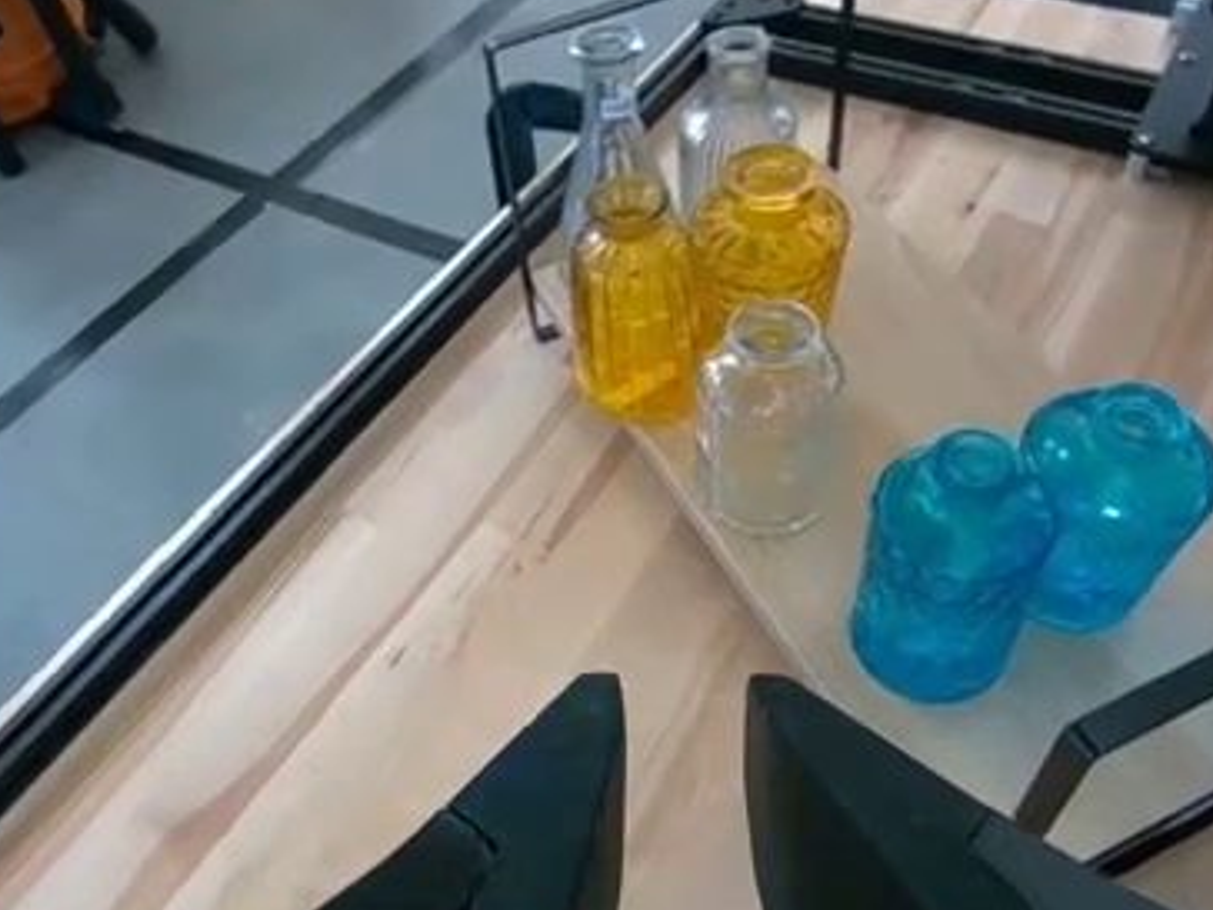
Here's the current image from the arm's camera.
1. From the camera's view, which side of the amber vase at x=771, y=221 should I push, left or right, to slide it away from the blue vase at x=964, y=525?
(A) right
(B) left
A
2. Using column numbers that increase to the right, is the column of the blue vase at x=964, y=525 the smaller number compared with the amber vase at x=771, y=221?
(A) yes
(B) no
B
